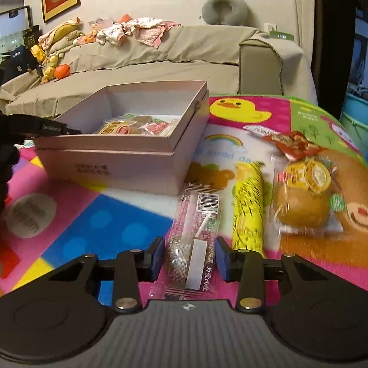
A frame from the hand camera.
distance from the box located at (118, 167) to the point at (136, 253) is roughly 0.127 m
The distance between the lens and the red packet located at (293, 143) is 0.220 m.
The camera's distance to the point at (365, 152) comes out to 1.007 m.
Measured from the camera, the box located at (118, 167) is 0.204 m away.
